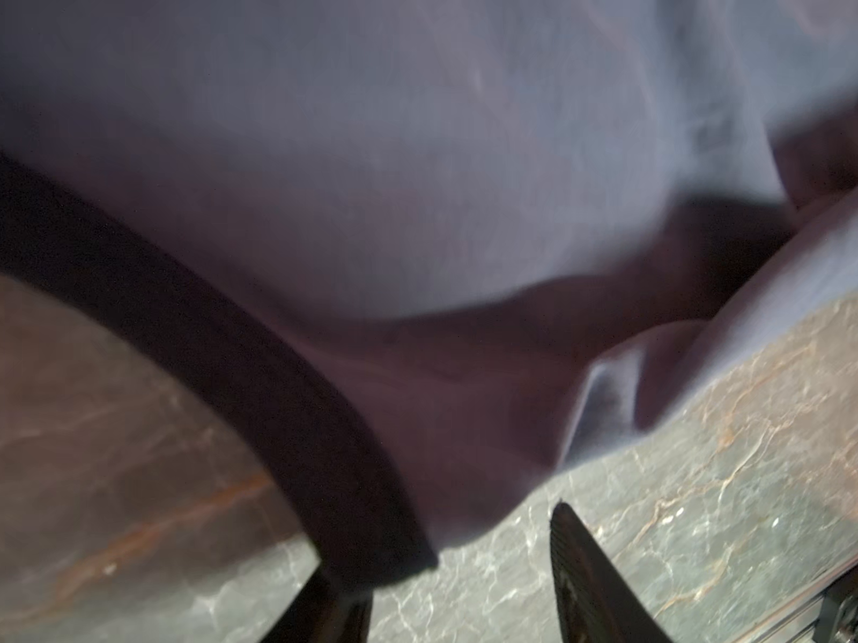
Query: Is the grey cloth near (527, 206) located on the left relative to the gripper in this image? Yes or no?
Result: no
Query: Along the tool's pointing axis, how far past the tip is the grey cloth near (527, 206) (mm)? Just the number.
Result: 34
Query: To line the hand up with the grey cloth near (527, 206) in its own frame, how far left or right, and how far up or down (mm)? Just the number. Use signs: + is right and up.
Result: [16, 70]
